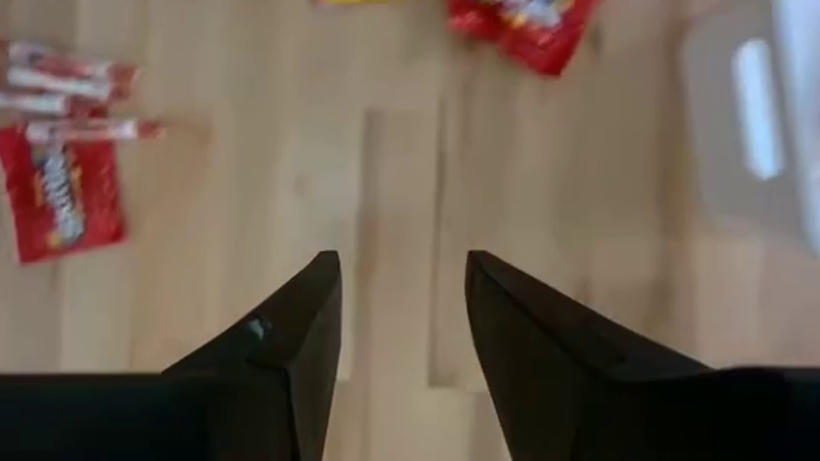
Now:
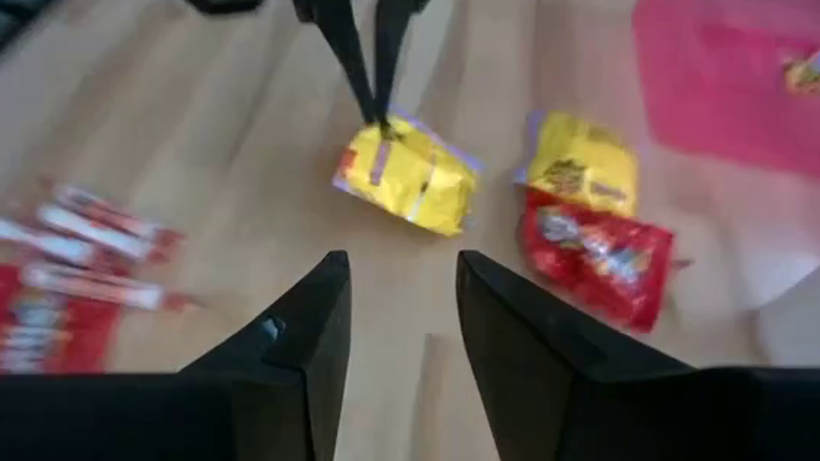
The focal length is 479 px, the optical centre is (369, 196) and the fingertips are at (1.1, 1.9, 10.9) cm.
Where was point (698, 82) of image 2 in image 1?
out of view
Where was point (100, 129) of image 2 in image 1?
out of view
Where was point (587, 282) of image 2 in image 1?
[504, 36]
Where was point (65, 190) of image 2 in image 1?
[18, 49]
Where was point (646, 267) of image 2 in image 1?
[570, 4]
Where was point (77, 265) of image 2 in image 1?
[60, 115]
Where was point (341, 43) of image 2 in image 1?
out of view
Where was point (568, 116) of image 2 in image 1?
out of view
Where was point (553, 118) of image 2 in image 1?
out of view
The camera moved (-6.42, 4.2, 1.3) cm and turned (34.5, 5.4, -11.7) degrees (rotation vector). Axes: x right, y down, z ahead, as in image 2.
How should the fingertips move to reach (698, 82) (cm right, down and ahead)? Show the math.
Match in image 1: out of view, so can't triangulate
Depth ≈ 28.1 cm
Right of the camera ≈ 19.6 cm
Down from the camera ≈ -6.7 cm
Offset = (right, down, depth) - fingertips = (19.6, -6.7, 28.1) - (1.1, 1.9, 10.9) = (18.5, -8.6, 17.2) cm
Between the fingers? no
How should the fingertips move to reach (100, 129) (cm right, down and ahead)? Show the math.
Match in image 1: out of view, so can't triangulate
Depth ≈ 29.8 cm
Right of the camera ≈ -16.9 cm
Down from the camera ≈ -4.2 cm
Offset = (right, down, depth) - fingertips = (-16.9, -4.2, 29.8) - (1.1, 1.9, 10.9) = (-18.0, -6.1, 18.9) cm
Between the fingers? no
